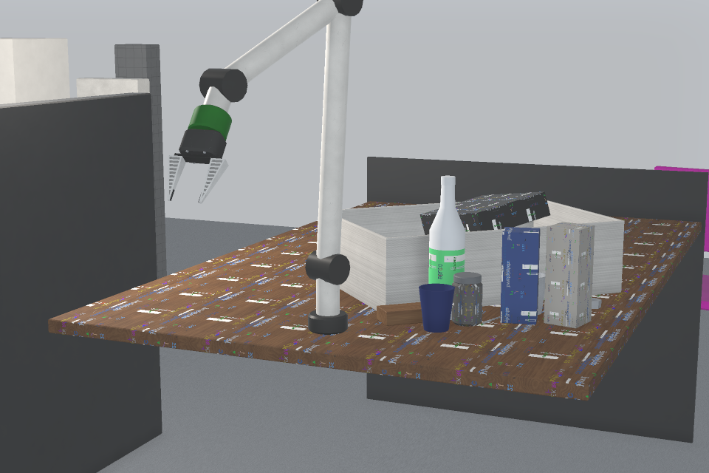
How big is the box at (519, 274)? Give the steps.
Actual size ~ 20.1 cm
Opposite edges: (518, 323), (521, 227)
Size in the image = sqrt((521 - 518)**2 + (323 - 227)**2) = 96 px
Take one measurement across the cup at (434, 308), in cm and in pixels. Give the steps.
Actual size ~ 6.1 cm
Opposite edges: (421, 308), (451, 308)
Size in the image = 451 - 421 = 30 px
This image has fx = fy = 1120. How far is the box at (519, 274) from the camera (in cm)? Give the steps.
Distance = focal length * actual size / size in the image = 1120 * 20.1 / 96 = 234.5 cm
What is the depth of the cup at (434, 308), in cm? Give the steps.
Distance = focal length * actual size / size in the image = 1120 * 6.1 / 30 = 227.7 cm
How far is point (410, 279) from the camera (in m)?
2.405
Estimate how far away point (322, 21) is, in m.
2.158
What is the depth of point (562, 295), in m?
2.304
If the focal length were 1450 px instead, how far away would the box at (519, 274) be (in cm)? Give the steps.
Distance = focal length * actual size / size in the image = 1450 * 20.1 / 96 = 303.6 cm
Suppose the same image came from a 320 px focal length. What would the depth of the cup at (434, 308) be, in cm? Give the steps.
Distance = focal length * actual size / size in the image = 320 * 6.1 / 30 = 65.1 cm
